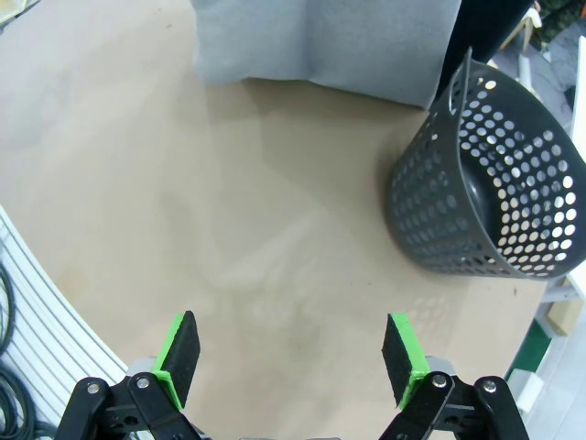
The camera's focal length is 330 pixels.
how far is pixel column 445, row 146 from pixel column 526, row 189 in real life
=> 0.235 m.
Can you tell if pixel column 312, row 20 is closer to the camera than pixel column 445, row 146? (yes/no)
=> No.
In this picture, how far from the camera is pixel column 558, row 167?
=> 0.334 m.
